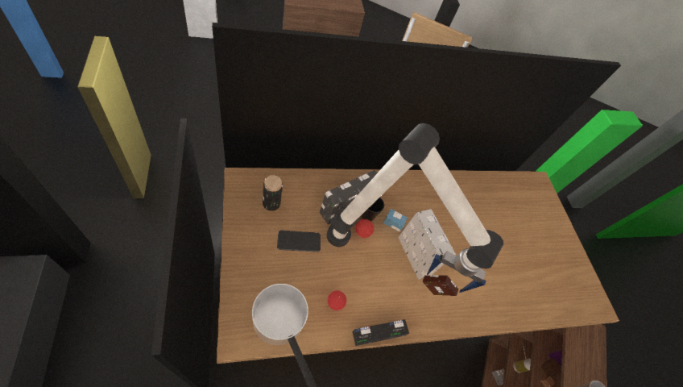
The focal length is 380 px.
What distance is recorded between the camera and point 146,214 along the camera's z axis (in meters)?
2.258

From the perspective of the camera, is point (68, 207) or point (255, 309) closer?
point (255, 309)

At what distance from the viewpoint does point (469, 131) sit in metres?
1.715

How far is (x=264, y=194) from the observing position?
4.435 feet

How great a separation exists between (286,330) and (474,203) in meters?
0.965

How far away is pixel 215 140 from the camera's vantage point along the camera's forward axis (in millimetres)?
2642

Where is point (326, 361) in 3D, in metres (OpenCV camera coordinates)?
(-0.080, 0.903, 2.022)

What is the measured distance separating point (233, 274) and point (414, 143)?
78.6 cm

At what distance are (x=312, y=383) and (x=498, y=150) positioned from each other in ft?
4.651

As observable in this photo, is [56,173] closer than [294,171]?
No

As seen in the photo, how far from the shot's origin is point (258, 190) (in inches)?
57.78

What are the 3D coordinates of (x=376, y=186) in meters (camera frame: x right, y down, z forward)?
(0.097, -0.019, 1.046)

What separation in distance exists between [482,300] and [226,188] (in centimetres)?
105.5

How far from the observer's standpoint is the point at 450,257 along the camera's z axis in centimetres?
106.7

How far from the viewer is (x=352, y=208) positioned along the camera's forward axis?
119.8 cm

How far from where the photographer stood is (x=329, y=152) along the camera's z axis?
172.1 centimetres

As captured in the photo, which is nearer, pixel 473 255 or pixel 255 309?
pixel 473 255
